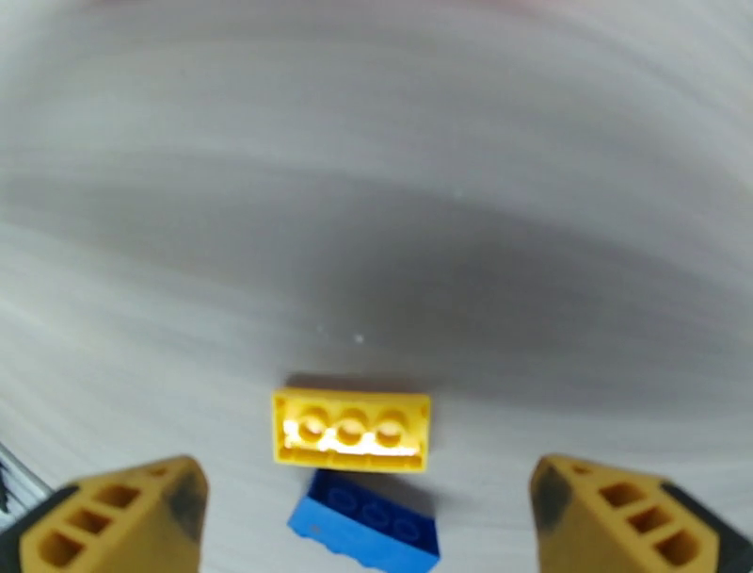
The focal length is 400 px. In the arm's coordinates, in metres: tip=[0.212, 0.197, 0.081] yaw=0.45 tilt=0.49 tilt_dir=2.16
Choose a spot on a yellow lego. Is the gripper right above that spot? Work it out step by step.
Yellow lego: pixel (325, 428)
Going straight down, the gripper lands at: (391, 416)
Offset right in the image ≈ -0.026 m
Offset up in the image ≈ -0.005 m
Image right, in the arm's axes = (cos(yaw), sin(yaw)) = (cos(0.45), sin(0.45)) = (0.900, 0.435)
Image up, in the arm's axes = (-sin(yaw), cos(yaw)) = (-0.435, 0.900)
Move = offset right × image right + offset up × image up = -0.026 × (0.900, 0.435) + (-0.005) × (-0.435, 0.900) = (-0.021, -0.016) m
New position = tip + move = (0.212, 0.197) + (-0.021, -0.016) = (0.191, 0.181) m
Distance to move = √((-0.021)² + (-0.016)²) = 0.026 m
Lined up (within 0.02 m)? 0.026 ≥ 0.02, so no
